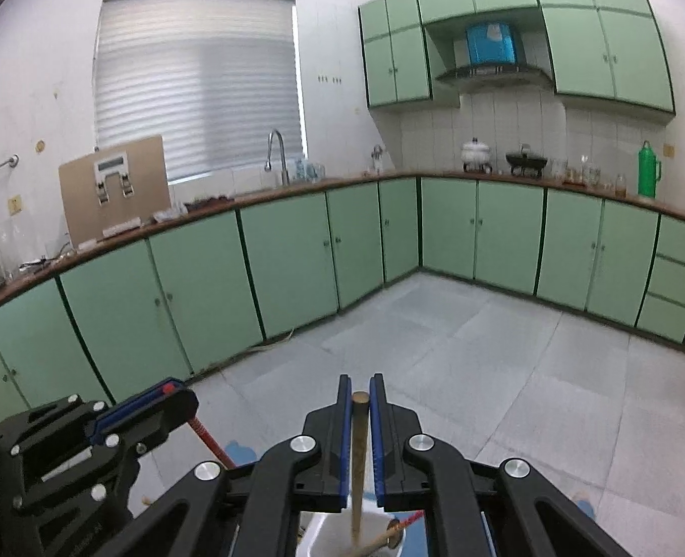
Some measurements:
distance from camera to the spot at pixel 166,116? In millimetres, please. Depth: 1443 millimetres.
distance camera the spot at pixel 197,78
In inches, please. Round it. Around 58 inches.
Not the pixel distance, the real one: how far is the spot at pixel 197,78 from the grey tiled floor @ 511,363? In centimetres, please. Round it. About 239 centimetres apart.
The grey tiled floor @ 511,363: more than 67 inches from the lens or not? no
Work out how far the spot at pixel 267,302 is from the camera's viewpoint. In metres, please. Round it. 1.55 metres or so.
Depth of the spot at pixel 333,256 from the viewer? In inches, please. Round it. Its depth is about 69 inches.
